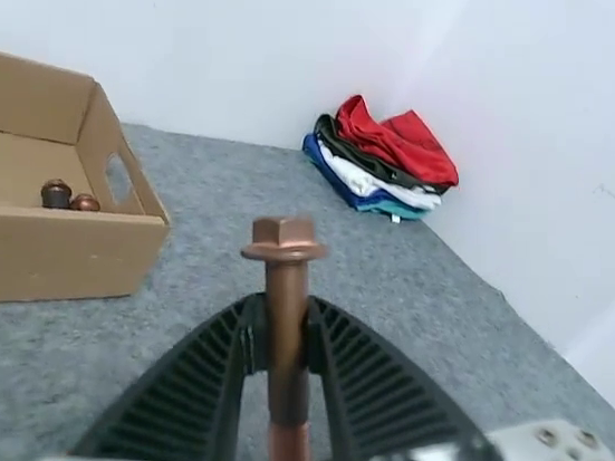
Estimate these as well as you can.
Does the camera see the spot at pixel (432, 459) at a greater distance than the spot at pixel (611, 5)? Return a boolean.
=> false
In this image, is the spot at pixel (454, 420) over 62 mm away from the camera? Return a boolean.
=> true
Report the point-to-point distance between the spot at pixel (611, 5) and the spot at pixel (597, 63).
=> 63 mm
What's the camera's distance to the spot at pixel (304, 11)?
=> 572 mm
